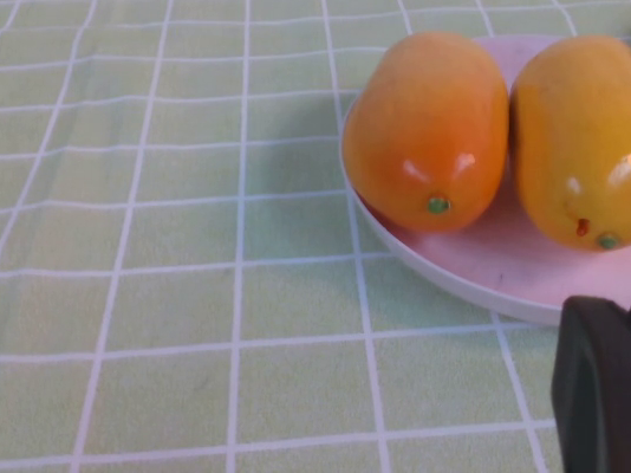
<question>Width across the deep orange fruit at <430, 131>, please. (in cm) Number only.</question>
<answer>6.6</answer>
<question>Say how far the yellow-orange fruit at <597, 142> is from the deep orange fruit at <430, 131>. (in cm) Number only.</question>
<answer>5.8</answer>
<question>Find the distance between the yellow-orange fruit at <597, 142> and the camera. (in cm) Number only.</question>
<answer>25.2</answer>
